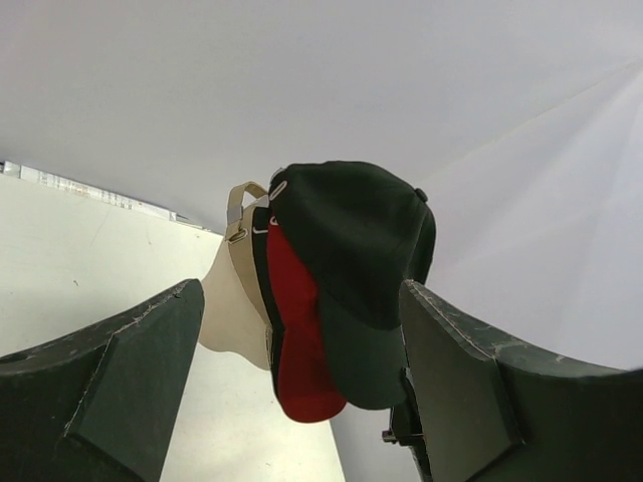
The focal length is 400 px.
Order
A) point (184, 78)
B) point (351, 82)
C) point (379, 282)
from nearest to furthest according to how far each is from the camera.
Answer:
point (379, 282) < point (184, 78) < point (351, 82)

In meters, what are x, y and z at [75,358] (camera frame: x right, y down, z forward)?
(-0.045, 0.022, 0.074)

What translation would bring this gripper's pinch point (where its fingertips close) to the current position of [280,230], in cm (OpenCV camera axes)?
(-2.6, -3.0, 22.6)

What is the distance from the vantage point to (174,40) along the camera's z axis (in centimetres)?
52.8

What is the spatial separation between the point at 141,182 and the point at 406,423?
25.17 inches

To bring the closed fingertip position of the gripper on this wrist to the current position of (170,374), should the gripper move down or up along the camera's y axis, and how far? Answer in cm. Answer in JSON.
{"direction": "down", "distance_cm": 2.2}

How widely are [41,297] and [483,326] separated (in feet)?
2.13

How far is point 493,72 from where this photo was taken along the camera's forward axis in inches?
28.93

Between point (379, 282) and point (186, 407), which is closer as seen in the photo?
point (379, 282)

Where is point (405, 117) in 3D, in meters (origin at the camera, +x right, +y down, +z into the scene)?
(0.184, -0.256, 0.792)

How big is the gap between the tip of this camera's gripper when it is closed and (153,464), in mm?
72

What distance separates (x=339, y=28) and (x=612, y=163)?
61.8 cm

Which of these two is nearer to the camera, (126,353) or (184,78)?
(126,353)

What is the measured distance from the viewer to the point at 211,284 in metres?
0.46

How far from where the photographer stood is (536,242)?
834mm

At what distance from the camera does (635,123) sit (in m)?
0.78

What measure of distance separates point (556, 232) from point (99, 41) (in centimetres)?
87.3

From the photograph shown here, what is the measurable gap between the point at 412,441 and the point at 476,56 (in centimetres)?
63.1

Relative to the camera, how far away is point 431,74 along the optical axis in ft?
2.30

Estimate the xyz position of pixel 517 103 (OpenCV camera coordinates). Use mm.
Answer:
(439, -303, 840)

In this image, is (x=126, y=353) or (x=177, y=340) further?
(x=177, y=340)

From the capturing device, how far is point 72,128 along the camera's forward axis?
24.11 inches

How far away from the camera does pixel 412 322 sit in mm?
130

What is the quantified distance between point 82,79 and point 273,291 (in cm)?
42.7

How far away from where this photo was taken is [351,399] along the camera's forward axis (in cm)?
37.1

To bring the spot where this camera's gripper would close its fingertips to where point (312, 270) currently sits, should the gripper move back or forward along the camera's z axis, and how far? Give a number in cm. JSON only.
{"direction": "forward", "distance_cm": 21.4}

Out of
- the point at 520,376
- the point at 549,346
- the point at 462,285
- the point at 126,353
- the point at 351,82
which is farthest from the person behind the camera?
the point at 462,285
